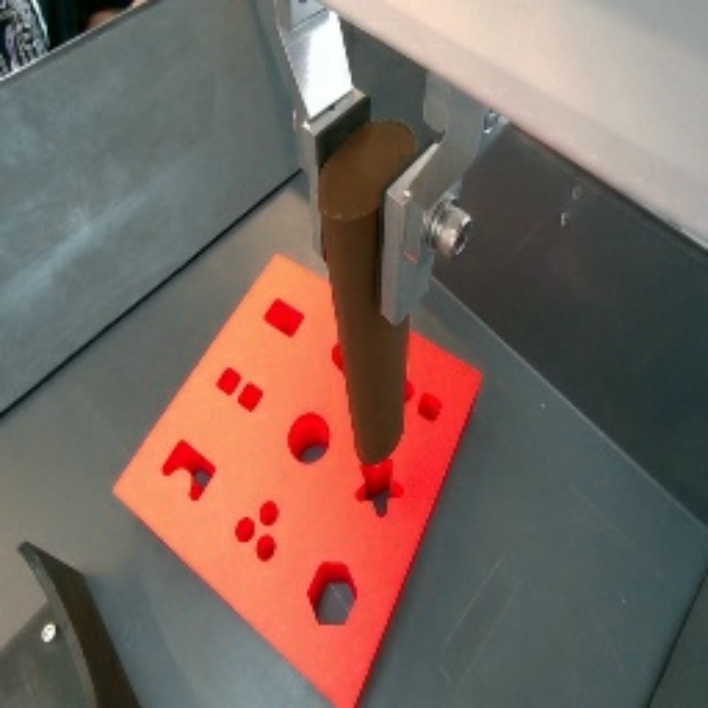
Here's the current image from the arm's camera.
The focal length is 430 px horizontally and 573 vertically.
1. How far is the surface at (244, 438) from me, looking through this camera, in meters? Digits only.
0.366
2. How far would I have to move to get from the red block at (280, 485) to the surface at (286, 482) in a straight line, in meters? Digits only.
0.005
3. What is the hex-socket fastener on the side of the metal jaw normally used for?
It is a bolt, normally used to fasten parts together.
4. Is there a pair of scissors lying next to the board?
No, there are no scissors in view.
5. How far away from the viewer does the red block at (280, 485) sit, in meters? Digits only.
0.347
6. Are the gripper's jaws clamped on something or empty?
Clamped on something
